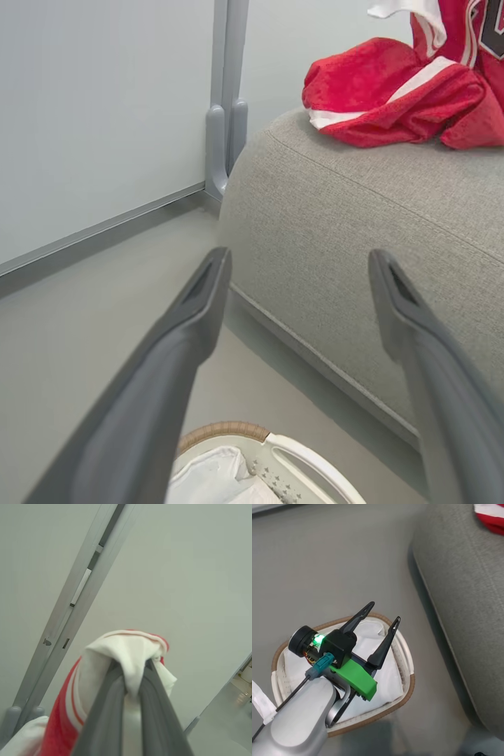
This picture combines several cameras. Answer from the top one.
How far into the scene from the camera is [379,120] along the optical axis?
0.321 m

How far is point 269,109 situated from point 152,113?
0.995 feet

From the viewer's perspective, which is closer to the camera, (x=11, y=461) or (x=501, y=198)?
(x=501, y=198)

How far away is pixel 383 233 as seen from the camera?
11.98 inches

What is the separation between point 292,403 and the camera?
1.584 feet

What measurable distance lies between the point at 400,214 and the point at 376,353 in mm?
149

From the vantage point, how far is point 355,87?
346 millimetres

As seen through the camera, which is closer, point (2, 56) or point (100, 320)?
point (2, 56)

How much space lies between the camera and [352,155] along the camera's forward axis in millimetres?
337

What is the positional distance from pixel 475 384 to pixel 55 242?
2.016 feet

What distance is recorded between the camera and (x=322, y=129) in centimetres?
34.1

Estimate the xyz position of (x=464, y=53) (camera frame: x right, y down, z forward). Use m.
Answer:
(0.209, -0.197, 0.304)

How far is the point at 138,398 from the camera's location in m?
0.064

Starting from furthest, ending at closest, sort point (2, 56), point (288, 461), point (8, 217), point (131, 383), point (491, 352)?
1. point (8, 217)
2. point (2, 56)
3. point (288, 461)
4. point (491, 352)
5. point (131, 383)

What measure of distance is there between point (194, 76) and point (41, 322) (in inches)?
18.03

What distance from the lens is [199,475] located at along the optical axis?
31.9cm

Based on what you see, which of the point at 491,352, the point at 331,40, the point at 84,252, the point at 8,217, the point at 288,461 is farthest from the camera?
the point at 331,40

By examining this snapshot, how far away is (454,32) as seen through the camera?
0.982 feet

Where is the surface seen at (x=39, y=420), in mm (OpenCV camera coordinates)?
(-257, 205, 438)

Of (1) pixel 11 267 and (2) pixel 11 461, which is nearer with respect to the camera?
(2) pixel 11 461

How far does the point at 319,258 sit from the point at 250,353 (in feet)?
0.818

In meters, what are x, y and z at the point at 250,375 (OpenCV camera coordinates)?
(0.000, 0.181, 0.508)

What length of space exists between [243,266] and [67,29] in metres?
0.355
